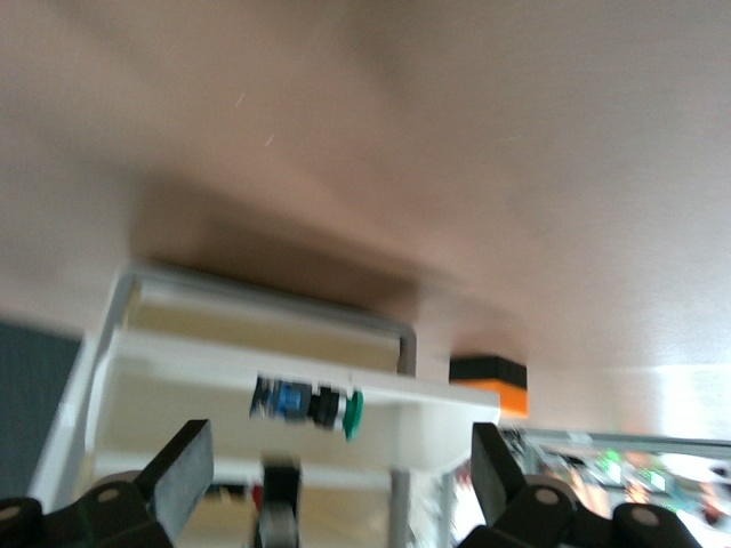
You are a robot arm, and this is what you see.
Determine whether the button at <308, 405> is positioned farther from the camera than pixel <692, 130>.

Yes

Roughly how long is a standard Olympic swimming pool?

A standard Olympic swimming pool is 50 metres long.

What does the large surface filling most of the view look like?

It is a smooth, plain, slightly shiny surface in a pale brownish-grey tone.

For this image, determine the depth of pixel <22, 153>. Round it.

About 24 centimeters.

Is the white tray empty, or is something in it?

It isn't empty, as a small part with a round cap is in it.

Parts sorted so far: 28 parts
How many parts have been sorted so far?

28 parts have been sorted so far.

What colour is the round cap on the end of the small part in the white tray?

Green.

